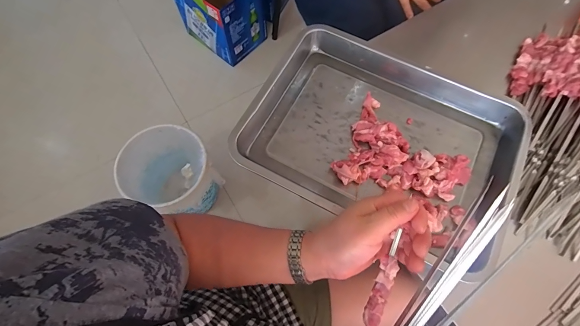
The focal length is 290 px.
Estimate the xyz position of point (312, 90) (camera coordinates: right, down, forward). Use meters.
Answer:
(0.038, -0.123, 0.495)

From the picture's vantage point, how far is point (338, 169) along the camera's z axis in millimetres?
427

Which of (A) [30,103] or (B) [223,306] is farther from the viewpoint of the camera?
(A) [30,103]

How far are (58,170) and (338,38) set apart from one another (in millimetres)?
1321

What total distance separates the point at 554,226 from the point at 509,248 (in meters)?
0.068

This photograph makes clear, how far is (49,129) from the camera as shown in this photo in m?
1.177

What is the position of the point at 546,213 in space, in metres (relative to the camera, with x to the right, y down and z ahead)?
(0.364, 0.072, 0.414)

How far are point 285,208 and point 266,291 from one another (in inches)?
20.48

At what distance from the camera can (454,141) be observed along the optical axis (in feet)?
1.517

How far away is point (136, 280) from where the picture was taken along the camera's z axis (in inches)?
7.85

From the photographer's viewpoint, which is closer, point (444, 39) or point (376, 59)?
point (376, 59)

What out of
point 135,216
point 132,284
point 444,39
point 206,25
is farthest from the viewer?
point 206,25

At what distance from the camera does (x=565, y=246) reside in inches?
15.90

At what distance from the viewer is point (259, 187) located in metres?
0.982

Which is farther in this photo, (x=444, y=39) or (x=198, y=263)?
(x=444, y=39)

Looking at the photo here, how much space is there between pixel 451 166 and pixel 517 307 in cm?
20.2

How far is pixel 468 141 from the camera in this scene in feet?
1.512

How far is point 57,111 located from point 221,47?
70.0cm

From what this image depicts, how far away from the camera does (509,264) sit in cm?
41.3

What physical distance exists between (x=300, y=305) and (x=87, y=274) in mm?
345

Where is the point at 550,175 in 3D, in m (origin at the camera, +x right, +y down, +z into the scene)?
(0.377, 0.018, 0.421)

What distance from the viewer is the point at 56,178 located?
1245 millimetres

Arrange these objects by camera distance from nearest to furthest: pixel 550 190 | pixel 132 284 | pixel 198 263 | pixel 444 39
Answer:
pixel 132 284, pixel 198 263, pixel 550 190, pixel 444 39
